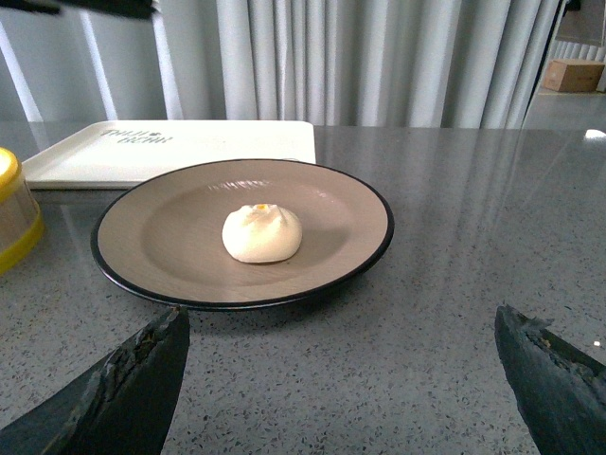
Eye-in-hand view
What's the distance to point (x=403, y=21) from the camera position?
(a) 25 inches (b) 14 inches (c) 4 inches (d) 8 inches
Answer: (a) 25 inches
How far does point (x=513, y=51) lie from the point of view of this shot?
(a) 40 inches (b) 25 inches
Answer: (b) 25 inches
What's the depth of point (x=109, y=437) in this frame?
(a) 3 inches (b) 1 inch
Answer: (a) 3 inches
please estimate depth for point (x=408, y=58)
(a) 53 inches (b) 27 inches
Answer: (b) 27 inches
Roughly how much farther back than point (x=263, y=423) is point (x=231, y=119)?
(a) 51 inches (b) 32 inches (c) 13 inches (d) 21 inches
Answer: (d) 21 inches
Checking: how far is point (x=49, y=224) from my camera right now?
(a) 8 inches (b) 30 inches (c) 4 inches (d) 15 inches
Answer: (d) 15 inches
